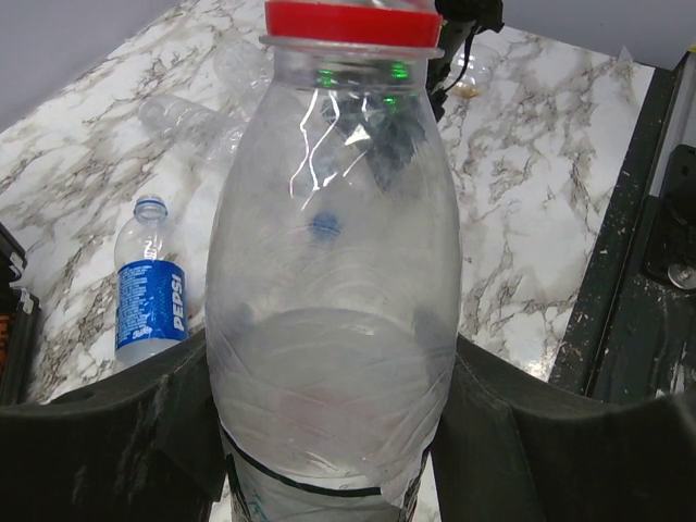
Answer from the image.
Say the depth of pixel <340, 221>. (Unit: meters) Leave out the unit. 0.075
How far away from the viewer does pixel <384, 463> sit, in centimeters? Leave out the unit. 8.6
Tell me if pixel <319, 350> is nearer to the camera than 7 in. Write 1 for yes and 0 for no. 1
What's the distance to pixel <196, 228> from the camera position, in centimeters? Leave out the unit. 46.1
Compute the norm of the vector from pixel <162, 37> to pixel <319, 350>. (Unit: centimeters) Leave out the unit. 73.0
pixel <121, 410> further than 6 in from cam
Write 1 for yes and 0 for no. 0
